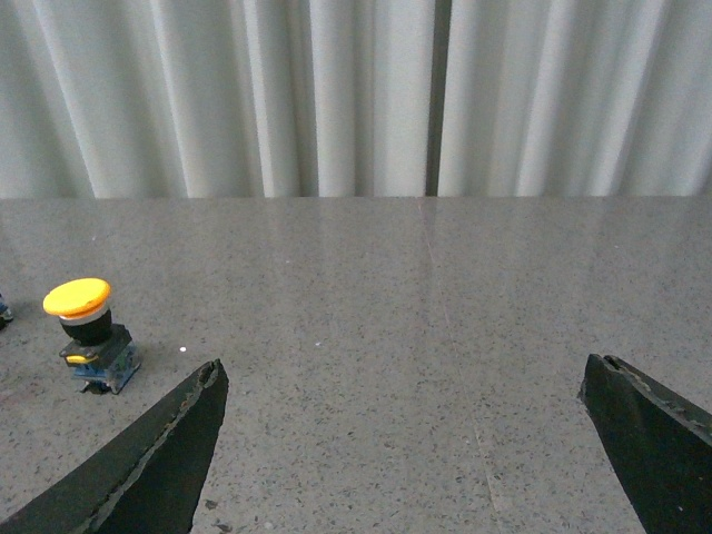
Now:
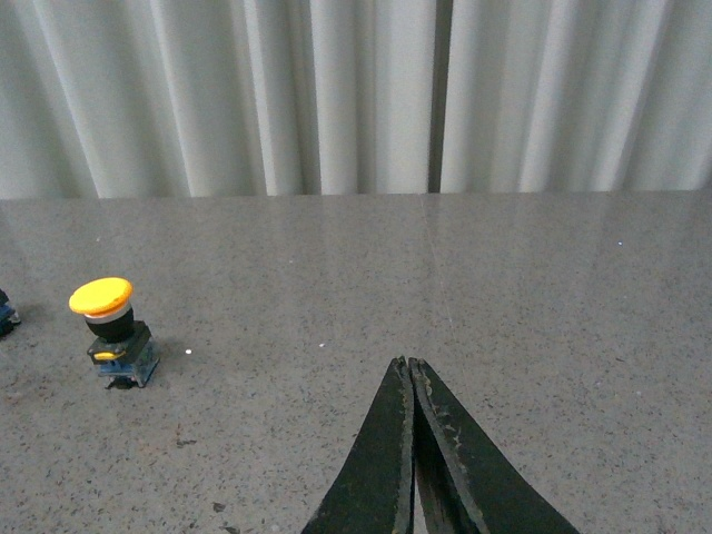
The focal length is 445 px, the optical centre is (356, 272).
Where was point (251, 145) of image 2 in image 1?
[249, 146]
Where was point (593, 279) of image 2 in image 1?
[590, 281]
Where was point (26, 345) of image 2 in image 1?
[17, 342]
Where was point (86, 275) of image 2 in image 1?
[80, 273]
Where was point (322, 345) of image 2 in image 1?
[318, 344]
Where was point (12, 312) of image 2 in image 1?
[5, 308]
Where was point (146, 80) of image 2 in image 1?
[144, 81]
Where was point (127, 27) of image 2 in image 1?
[126, 27]
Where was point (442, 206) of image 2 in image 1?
[439, 209]
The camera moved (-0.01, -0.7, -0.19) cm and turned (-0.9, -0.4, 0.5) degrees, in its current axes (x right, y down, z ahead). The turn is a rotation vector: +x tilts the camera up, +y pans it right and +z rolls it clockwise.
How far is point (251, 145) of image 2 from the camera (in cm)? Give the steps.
In image 1: (249, 146)
Lens distortion: small
Without the rotation = (249, 146) rotated by (0.9, 0.4, -0.5) degrees = (251, 140)
Shift in y = 140 - 145 = -5 px, too small to triangulate
Estimated depth ≈ 67.4 cm
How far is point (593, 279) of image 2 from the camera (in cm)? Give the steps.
In image 1: (590, 281)
Lens distortion: small
Without the rotation = (590, 281) rotated by (0.9, 0.4, -0.5) degrees = (594, 272)
Shift in y = 272 - 279 = -7 px, too small to triangulate
Estimated depth ≈ 44.4 cm
